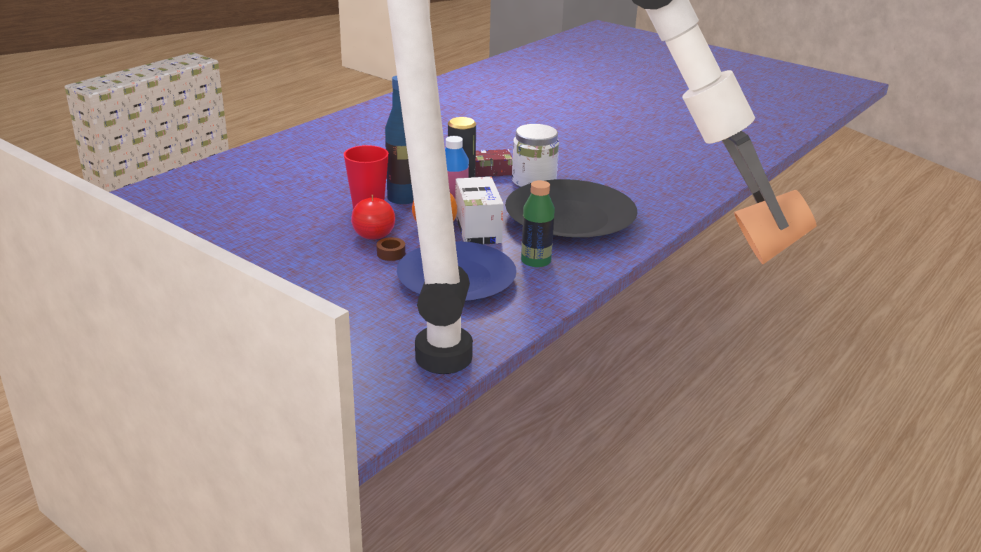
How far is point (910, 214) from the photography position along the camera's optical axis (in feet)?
10.377

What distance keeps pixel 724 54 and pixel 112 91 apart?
1.801 metres

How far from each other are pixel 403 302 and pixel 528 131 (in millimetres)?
510

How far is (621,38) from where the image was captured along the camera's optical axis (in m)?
2.728

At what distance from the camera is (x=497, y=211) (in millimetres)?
1583

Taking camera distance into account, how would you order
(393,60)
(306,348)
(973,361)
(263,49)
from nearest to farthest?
(306,348), (973,361), (393,60), (263,49)

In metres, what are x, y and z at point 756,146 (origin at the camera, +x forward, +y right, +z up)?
(2.033, 0.575, 0.281)

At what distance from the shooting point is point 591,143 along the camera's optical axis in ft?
6.633

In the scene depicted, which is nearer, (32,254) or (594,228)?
(32,254)

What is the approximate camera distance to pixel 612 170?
189.8 centimetres

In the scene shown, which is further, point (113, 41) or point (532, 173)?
point (113, 41)

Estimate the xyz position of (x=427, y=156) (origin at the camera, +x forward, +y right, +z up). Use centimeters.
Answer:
(113.9, -7.7, 14.5)

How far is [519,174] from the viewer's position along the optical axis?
1.796 m

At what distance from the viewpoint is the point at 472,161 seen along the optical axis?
69.48 inches

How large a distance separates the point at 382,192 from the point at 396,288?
0.275 meters

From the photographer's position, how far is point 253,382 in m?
1.134

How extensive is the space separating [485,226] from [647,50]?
49.49 inches

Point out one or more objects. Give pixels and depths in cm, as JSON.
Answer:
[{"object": "cup", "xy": [366, 171], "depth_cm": 164.1}, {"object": "box", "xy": [479, 210], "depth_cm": 157.6}]
